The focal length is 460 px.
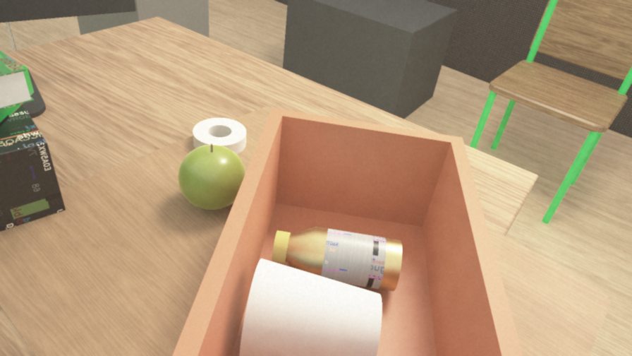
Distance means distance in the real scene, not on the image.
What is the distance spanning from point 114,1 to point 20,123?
0.994ft

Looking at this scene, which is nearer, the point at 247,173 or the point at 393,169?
the point at 247,173

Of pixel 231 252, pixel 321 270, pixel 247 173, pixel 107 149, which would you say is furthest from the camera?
pixel 107 149

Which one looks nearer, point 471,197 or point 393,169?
point 471,197

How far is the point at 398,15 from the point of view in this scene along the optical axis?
2194 mm

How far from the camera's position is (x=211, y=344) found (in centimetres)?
28.8

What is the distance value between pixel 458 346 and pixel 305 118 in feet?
0.83

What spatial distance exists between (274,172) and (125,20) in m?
1.32

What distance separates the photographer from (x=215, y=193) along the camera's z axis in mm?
485

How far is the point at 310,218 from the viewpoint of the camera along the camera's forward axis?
52.7 cm

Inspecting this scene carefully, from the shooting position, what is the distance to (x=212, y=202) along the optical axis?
49.2 centimetres

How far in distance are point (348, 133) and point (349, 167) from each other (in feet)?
0.14

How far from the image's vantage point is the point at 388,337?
41.2cm

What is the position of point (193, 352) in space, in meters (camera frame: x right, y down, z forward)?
(-0.067, 0.096, 0.253)

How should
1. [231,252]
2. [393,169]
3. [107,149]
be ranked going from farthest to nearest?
1. [107,149]
2. [393,169]
3. [231,252]

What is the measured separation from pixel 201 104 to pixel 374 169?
13.38 inches

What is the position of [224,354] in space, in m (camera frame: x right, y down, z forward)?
(-0.068, 0.131, 0.344)

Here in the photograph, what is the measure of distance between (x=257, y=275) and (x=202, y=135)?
311 millimetres

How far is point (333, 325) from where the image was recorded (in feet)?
1.10

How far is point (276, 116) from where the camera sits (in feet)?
1.54

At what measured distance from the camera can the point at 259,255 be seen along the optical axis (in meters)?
0.47

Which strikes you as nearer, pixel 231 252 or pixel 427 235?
pixel 231 252

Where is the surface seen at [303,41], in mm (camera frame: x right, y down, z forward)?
(-64, -707, 2391)
